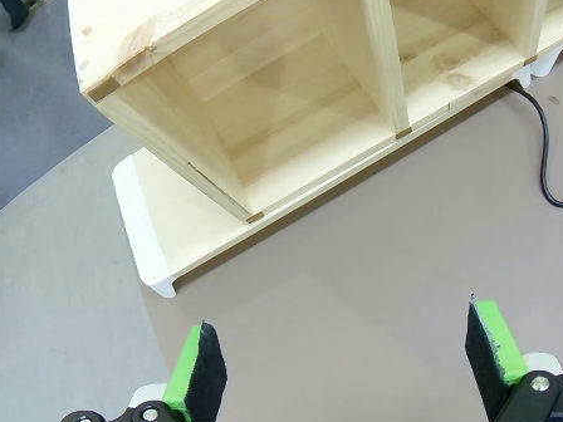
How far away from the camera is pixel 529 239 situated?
46.2 cm

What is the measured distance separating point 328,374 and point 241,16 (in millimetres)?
421

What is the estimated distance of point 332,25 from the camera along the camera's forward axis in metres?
0.473

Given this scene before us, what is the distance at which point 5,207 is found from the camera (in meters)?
2.012

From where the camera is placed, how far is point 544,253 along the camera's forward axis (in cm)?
45.2

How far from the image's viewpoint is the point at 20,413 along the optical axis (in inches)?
63.75

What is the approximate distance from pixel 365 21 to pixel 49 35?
266.8 cm

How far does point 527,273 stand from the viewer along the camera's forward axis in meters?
0.453

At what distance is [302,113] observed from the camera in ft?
1.743

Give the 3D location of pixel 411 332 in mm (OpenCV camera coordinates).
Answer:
(142, 135, 477)

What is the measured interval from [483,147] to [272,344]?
34.9 cm

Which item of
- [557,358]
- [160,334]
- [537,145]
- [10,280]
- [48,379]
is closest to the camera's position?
[557,358]

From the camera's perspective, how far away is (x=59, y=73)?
7.166ft

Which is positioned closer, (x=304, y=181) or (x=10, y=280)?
(x=304, y=181)

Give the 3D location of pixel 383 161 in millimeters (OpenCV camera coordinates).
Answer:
(127, -61, 551)

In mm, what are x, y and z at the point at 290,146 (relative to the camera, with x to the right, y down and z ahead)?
(11, -75, 521)

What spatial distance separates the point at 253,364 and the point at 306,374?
2.62 inches

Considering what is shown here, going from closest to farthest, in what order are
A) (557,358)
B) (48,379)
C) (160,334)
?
(557,358)
(160,334)
(48,379)

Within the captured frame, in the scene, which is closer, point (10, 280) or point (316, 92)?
point (316, 92)

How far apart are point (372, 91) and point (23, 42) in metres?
2.835

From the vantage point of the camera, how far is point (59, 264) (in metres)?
1.773

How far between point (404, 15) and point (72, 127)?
1.875 m

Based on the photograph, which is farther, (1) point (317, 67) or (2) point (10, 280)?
(2) point (10, 280)
